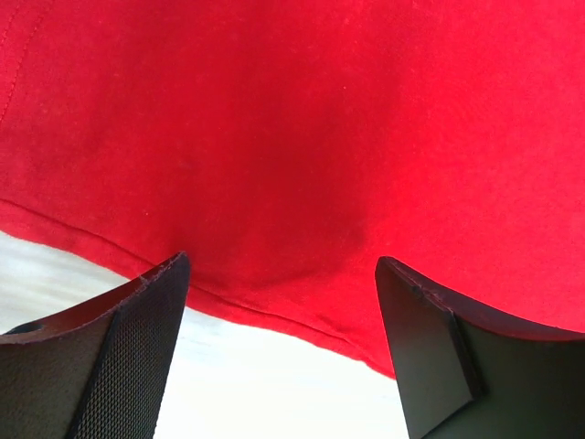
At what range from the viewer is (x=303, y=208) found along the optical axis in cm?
15.1

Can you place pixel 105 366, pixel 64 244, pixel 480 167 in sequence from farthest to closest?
pixel 480 167 > pixel 64 244 > pixel 105 366

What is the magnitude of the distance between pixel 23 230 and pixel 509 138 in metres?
0.210

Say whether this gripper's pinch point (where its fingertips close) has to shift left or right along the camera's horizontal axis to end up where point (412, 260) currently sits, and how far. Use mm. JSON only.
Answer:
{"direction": "right", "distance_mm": 61}

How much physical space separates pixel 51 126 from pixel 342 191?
0.368ft

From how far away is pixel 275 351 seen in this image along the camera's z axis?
17.9cm

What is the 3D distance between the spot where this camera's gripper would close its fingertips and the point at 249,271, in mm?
18

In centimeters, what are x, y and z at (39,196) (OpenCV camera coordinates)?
(-9.6, -1.0, 13.4)

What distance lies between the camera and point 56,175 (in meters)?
0.132

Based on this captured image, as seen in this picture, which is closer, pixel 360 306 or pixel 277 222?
pixel 277 222

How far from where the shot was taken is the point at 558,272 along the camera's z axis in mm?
189

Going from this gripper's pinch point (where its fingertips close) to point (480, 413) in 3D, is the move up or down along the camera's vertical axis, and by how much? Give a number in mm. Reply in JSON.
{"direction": "down", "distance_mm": 22}

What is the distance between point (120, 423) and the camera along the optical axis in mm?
89

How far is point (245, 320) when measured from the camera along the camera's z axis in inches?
6.60

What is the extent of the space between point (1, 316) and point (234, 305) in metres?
0.095

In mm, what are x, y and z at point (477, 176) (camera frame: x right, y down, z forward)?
(86, -21, 166)

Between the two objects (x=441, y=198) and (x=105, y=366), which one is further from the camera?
(x=441, y=198)

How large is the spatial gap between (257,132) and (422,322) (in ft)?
0.295

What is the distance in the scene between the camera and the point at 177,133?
135 mm

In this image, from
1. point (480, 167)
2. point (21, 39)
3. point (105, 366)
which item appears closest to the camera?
point (105, 366)

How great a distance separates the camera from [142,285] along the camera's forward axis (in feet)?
0.355

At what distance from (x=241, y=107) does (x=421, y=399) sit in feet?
0.379

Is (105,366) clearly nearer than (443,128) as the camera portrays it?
Yes

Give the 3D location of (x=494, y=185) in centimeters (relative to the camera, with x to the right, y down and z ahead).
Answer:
(9.6, -1.7, 16.9)

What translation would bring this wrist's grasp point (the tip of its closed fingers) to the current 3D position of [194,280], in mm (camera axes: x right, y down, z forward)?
(-40, 7, 7)

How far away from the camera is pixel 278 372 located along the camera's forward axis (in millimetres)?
184

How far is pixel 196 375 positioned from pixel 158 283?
8.1cm
